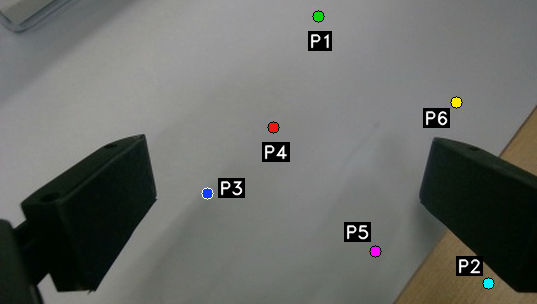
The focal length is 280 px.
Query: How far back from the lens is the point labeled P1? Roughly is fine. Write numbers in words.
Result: Fifteen centimetres
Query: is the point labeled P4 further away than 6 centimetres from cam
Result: Yes
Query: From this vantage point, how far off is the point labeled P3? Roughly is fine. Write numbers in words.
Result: Twelve centimetres
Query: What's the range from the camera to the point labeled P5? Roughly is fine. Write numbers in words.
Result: Ten centimetres
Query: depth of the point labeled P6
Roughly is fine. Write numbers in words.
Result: Twelve centimetres
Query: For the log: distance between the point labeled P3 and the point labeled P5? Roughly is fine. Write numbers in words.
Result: Seven centimetres
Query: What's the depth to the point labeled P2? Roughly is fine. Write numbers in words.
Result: Ten centimetres
